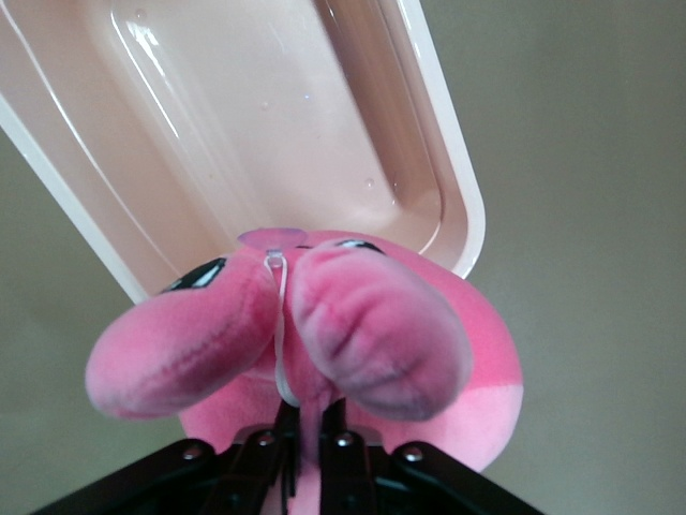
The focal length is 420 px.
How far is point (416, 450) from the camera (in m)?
0.110
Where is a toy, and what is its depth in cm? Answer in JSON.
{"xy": [313, 319], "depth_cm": 12.8}
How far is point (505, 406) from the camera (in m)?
0.155
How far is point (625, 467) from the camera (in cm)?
57.8
